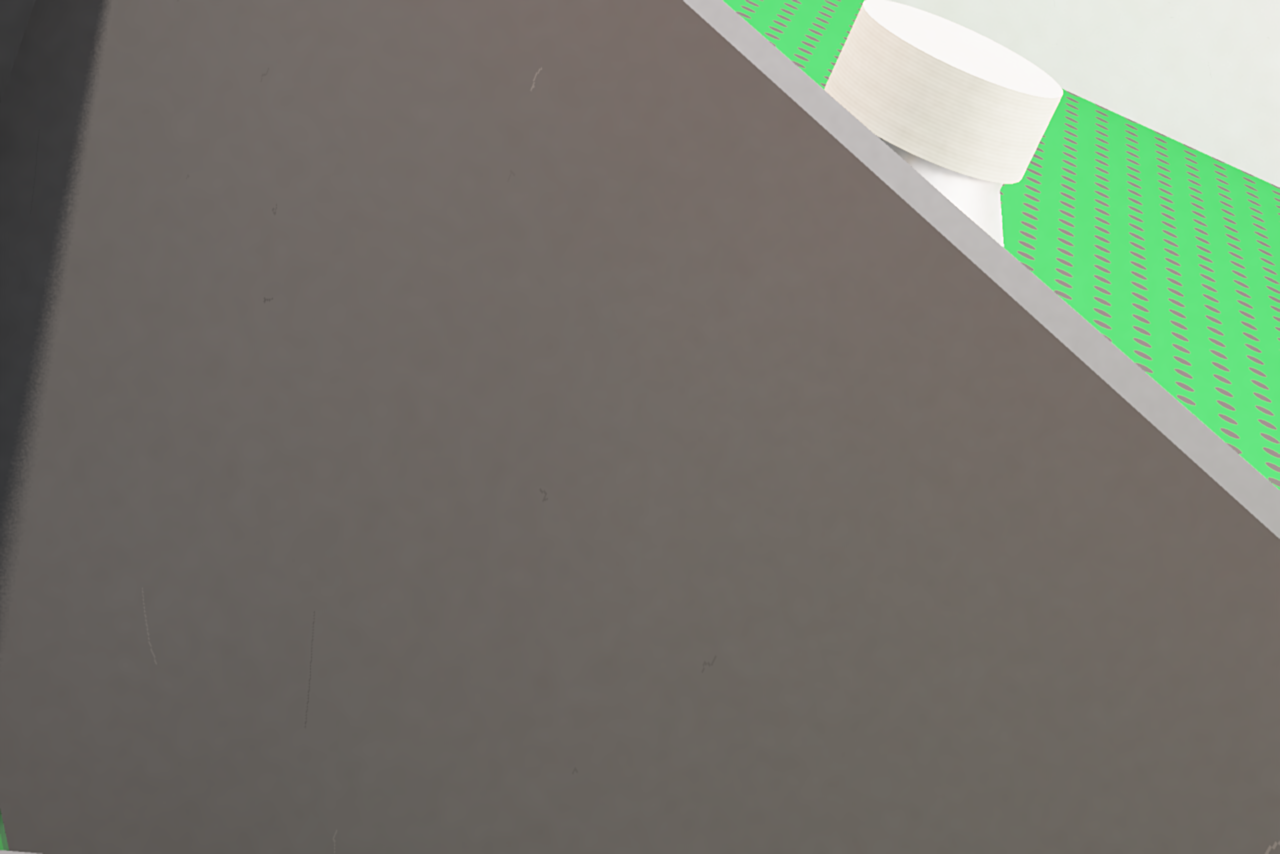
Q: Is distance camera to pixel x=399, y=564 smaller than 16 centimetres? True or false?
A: false
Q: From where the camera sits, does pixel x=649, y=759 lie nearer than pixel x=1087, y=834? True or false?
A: false
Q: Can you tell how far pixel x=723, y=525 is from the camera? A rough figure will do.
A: 22 centimetres
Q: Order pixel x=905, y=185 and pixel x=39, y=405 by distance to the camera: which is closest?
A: pixel x=905, y=185
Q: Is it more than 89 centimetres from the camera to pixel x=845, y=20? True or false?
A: true
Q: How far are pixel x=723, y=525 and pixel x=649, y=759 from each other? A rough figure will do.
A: 2 centimetres
